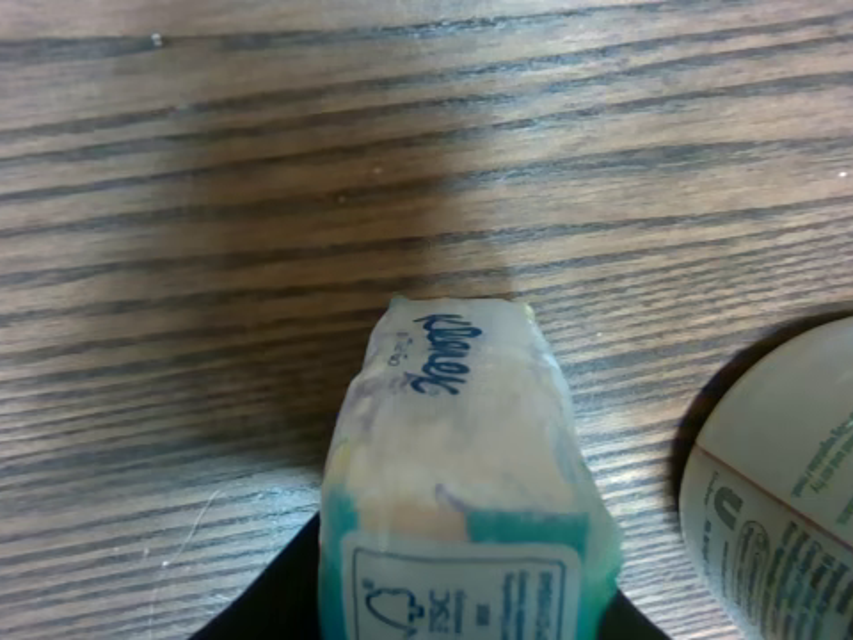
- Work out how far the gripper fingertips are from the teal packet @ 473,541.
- 4.2 centimeters
